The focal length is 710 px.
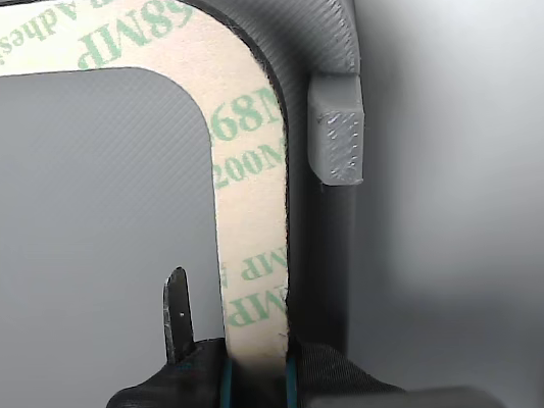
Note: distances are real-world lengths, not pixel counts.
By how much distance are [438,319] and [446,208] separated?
37mm

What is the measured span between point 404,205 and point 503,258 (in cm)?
3.4

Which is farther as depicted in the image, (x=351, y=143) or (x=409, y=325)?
(x=409, y=325)

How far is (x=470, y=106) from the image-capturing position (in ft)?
0.567

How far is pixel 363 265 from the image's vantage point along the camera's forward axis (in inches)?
7.74

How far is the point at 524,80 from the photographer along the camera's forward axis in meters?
0.168

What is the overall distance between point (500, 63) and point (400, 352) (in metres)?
0.094

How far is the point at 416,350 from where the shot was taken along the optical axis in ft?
0.685

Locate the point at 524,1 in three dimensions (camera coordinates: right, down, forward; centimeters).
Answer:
(6.2, -5.1, 15.9)

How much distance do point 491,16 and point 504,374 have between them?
11.5cm

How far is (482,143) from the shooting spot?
0.177 meters

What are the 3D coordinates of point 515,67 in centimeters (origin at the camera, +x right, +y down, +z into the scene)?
(6.2, -3.5, 16.7)

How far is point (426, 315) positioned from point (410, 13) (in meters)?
0.090

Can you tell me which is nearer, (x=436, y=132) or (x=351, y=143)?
(x=351, y=143)

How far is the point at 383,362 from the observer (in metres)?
0.211

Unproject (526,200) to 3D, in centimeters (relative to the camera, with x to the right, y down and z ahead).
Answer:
(7.0, -0.1, 18.3)

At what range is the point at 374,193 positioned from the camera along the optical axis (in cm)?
18.6

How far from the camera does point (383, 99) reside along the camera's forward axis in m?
0.174

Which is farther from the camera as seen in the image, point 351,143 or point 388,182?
point 388,182

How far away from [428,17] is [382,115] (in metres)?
0.029

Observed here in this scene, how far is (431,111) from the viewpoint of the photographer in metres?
0.175
